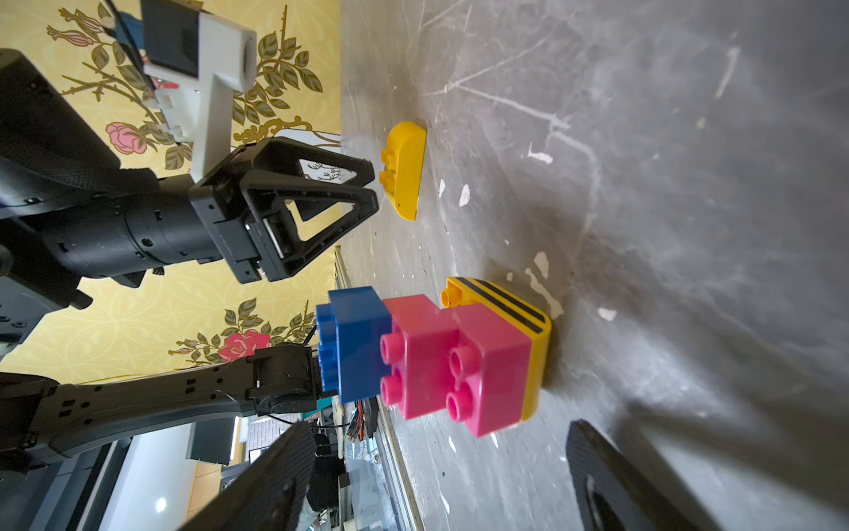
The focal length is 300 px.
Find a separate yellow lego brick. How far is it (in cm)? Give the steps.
Position in the image: (402, 157)
Endpoints: (384, 168), (421, 172)
Span in pixels = sqrt((421 - 384)**2 + (172 - 168)**2) = 37 px
Physical span ~ 2.6 cm
Depth = focal length * physical span / span in pixels = 300 * 2.6 / 37 = 21.1 cm
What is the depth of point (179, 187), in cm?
18.5
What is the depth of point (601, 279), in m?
0.097
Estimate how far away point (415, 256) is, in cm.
24.2
